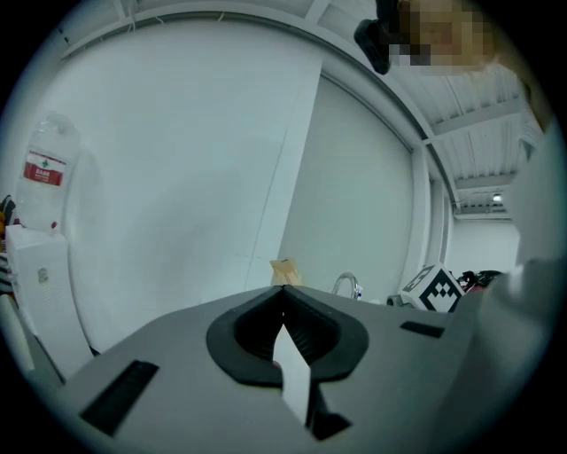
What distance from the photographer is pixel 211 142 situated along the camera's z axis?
402 mm

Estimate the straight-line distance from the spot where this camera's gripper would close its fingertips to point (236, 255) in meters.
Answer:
0.377

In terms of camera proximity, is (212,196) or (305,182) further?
(305,182)

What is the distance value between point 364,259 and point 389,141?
118.8 centimetres

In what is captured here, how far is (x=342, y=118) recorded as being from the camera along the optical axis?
0.778 m

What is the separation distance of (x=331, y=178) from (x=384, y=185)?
0.588 metres

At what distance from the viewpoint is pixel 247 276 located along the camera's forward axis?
1.488ft

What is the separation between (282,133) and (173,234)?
55.8 cm

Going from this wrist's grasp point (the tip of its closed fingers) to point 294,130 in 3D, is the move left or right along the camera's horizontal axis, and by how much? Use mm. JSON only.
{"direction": "right", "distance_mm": 39}

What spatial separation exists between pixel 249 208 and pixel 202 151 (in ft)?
0.890

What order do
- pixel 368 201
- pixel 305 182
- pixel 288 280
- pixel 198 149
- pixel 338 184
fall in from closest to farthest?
1. pixel 288 280
2. pixel 198 149
3. pixel 305 182
4. pixel 338 184
5. pixel 368 201

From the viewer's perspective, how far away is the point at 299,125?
1.674ft

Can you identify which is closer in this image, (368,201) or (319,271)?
(319,271)

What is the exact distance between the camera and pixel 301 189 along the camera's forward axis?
0.670 m

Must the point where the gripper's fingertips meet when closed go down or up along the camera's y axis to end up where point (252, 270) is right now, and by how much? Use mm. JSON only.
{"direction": "down", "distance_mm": 112}

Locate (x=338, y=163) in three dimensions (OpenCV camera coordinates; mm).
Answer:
(343, -382, 753)

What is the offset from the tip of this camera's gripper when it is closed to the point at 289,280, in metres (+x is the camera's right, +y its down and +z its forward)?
(0.002, 0.044, 0.112)

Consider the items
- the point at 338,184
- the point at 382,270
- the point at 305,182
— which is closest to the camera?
the point at 305,182

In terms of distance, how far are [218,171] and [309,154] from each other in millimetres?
502

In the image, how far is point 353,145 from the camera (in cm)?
80.0

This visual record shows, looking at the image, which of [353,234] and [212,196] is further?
[353,234]

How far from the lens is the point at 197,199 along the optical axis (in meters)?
0.396

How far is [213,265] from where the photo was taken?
41.5cm

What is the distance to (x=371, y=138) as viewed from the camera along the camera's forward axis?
0.882 meters

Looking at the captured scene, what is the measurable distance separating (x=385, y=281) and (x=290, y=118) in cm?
139.8

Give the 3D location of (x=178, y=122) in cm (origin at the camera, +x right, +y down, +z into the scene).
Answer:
(-40.0, -39.0, 35.3)

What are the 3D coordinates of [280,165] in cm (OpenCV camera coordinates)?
(-1.2, -22.8, 48.6)
